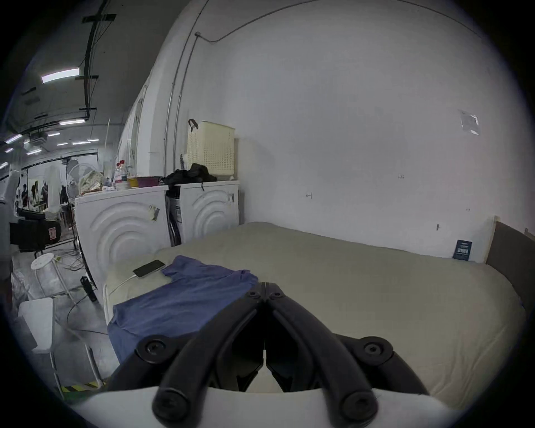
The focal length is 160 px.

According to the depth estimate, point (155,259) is 24.3 inches from the camera.
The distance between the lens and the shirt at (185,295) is 16.9 inches.
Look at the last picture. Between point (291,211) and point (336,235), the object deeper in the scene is point (291,211).
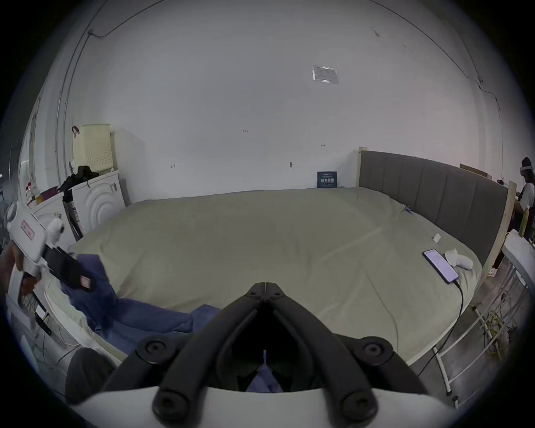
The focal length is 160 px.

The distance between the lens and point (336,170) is 48.9 inches.
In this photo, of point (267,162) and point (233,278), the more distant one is point (267,162).
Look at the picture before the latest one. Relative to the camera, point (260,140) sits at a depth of 51.2 inches.
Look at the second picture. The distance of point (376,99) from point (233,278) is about 69.1 inches.
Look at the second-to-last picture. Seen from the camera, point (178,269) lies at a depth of 22.2 inches.
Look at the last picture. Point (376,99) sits 38.5 inches from the camera.
